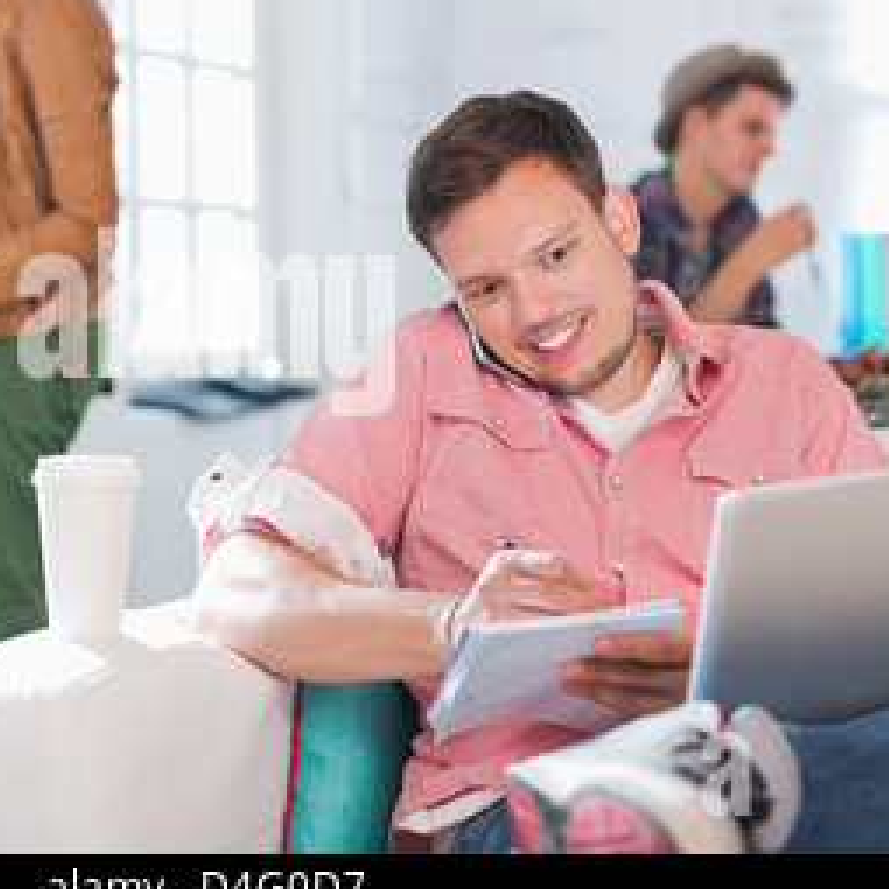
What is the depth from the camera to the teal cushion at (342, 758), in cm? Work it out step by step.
Opposite edges: (350, 684), (350, 854)
Real span across the view ≈ 15.4 cm
Span in the image = 854 − 684 = 170 px
Focal length ≈ 1700 px
Depth = focal length × real span / span in the image = 1700 × 15.4 / 170 = 154.0 cm
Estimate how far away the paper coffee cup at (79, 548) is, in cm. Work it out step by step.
Opposite edges: (86, 454), (86, 641)
Real span across the view ≈ 16.2 cm
Span in the image = 641 − 454 = 187 px
Depth = focal length × real span / span in the image = 1700 × 16.2 / 187 = 147.3 cm
